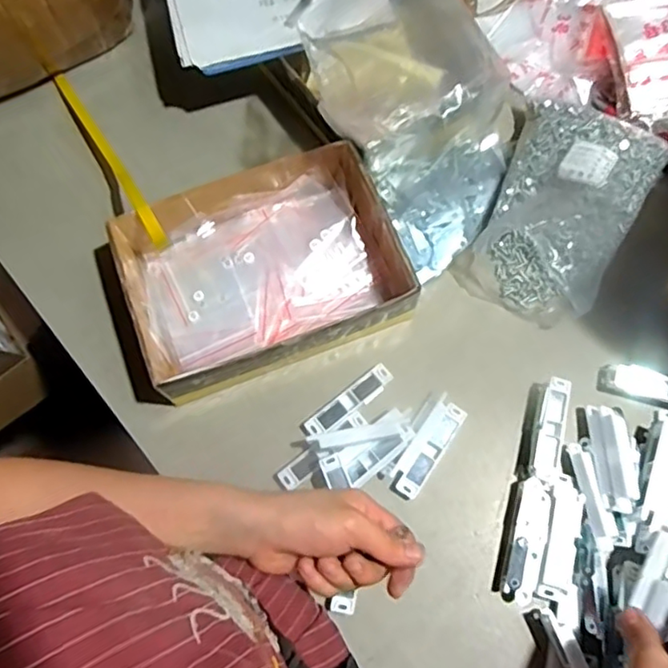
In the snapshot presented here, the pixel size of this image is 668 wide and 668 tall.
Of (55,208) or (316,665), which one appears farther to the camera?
(55,208)

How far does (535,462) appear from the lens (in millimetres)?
535

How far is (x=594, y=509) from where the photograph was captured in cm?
51.7

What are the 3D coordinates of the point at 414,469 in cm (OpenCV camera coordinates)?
(7.3, 12.3, 54.7)

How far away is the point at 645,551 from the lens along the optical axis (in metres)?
0.51

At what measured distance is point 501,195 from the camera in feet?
1.97

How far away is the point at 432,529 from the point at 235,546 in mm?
204

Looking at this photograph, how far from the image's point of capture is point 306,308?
0.58 metres

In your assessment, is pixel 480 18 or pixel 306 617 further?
pixel 480 18

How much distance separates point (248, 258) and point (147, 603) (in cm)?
36.7

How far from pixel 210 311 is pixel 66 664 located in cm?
37.6

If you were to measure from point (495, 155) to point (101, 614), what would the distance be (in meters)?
0.55

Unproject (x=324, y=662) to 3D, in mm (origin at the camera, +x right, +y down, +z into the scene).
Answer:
(-6, 223, 409)

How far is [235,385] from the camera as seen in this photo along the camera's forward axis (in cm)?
58.1

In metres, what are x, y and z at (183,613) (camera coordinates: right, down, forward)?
(-0.074, 0.138, 0.298)

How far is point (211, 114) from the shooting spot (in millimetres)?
688

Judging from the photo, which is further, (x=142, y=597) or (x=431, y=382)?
(x=431, y=382)

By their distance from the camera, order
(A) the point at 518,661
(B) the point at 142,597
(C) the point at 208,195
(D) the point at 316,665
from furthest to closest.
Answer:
(C) the point at 208,195 → (A) the point at 518,661 → (D) the point at 316,665 → (B) the point at 142,597

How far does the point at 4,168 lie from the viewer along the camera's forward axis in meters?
0.65

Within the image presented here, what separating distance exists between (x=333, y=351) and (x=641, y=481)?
0.30m

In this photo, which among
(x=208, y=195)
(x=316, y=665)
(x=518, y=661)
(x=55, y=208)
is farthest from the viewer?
(x=55, y=208)

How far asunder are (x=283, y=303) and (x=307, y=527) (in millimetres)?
233

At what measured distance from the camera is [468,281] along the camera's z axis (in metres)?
0.61
